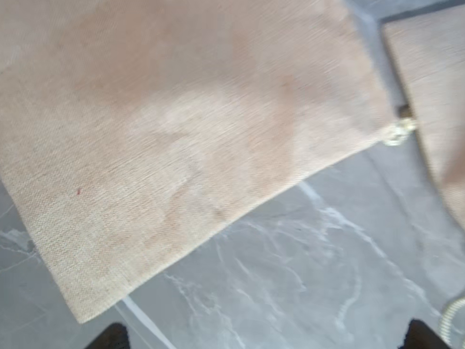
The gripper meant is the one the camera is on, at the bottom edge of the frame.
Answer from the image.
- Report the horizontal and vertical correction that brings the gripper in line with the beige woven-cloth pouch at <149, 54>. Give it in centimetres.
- Left by 7.7 cm, up by 5.0 cm.
